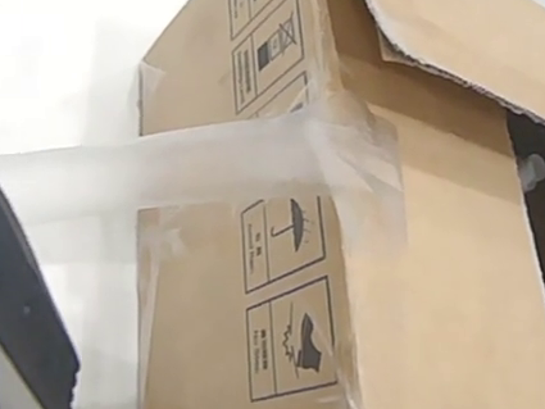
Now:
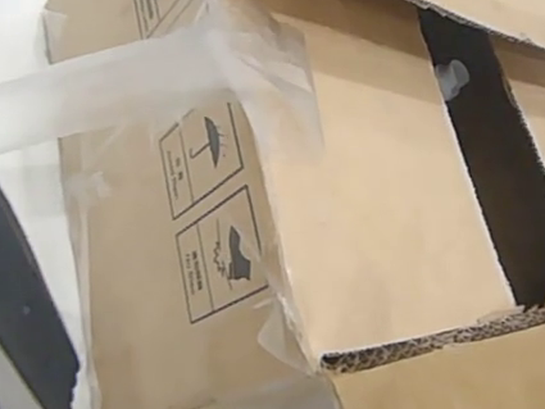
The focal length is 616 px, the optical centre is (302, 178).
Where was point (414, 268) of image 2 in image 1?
[484, 379]
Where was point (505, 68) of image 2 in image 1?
out of view
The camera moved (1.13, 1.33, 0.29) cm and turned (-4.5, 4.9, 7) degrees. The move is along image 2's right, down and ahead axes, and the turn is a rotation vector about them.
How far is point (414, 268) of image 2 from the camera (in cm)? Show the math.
Same point in image 1: (484, 379)
Lens distortion: small
Corrected for the turn = (484, 379) rotated by (4.5, -4.9, -7) degrees = (444, 304)
Disparity in y = 304 - 268 = 36 px
Pixels from centre = 304 - 178 = 126 px
Depth = (focal length * move down - pixels from centre * move ahead) / disparity = (616 * 1.33 - 126 * 0.29) / 36 = (819.28 - 36.54) / 36 = 782.74 / 36 = 21.7 cm
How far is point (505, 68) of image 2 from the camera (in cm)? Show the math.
Same point in image 1: out of view, so can't triangulate
Estimated depth ≈ 31.9 cm
